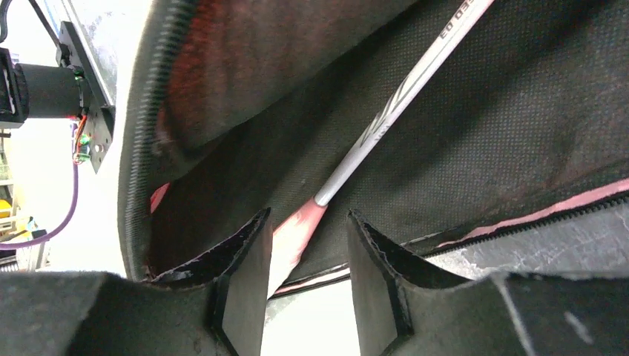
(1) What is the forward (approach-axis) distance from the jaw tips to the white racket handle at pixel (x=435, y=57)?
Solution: 46 millimetres.
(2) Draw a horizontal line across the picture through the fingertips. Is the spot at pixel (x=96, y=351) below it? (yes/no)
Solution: Yes.
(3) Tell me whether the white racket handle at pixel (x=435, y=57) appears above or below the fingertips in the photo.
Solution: Above.
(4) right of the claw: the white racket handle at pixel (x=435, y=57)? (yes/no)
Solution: Yes.
